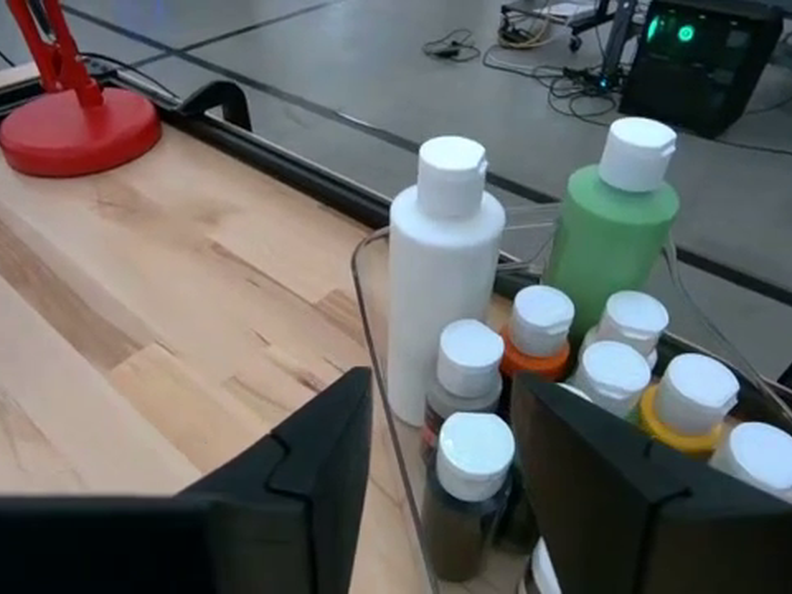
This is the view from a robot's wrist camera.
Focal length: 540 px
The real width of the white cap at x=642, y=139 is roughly 1.0 in.
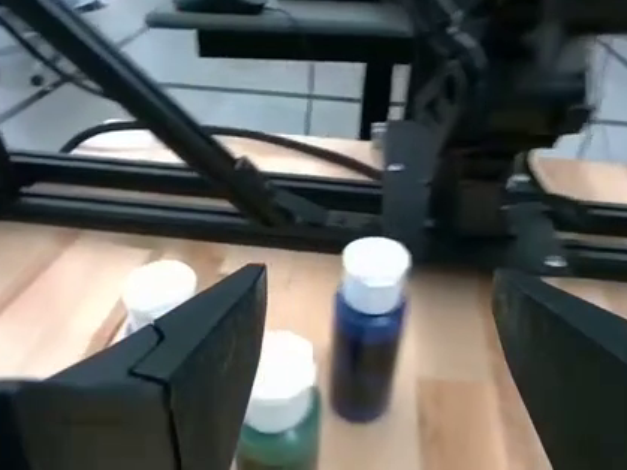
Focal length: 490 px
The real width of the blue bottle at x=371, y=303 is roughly 1.2 in.
